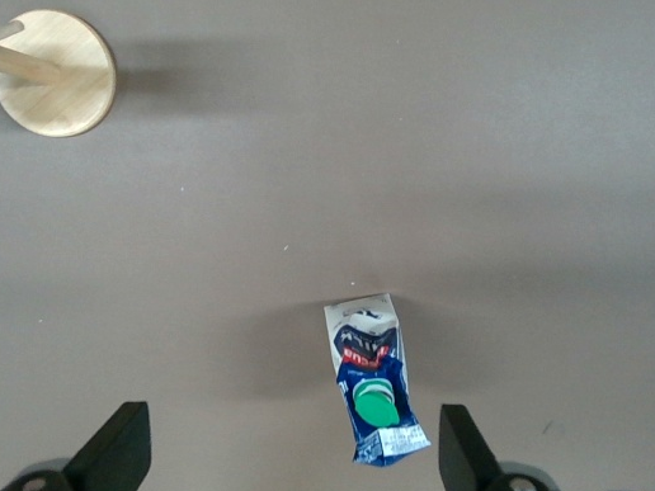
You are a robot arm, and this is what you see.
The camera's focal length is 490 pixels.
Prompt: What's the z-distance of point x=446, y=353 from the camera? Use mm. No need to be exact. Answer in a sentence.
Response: The estimated depth of point x=446, y=353 from the camera is 576 millimetres.

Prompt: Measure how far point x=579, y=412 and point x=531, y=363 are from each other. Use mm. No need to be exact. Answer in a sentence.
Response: Measured point to point, point x=579, y=412 and point x=531, y=363 are 92 millimetres apart.

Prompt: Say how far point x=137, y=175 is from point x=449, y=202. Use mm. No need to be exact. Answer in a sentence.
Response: Measured in 3D, the distance from point x=137, y=175 to point x=449, y=202 is 343 millimetres.

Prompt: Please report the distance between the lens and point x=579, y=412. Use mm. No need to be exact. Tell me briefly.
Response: Point x=579, y=412 has a depth from the camera of 592 millimetres.

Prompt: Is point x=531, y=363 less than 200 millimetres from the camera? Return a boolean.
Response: False

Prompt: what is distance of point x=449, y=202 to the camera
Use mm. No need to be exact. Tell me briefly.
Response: The depth of point x=449, y=202 is 542 millimetres.

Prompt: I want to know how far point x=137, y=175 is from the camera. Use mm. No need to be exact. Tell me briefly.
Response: The camera depth at point x=137, y=175 is 534 millimetres.

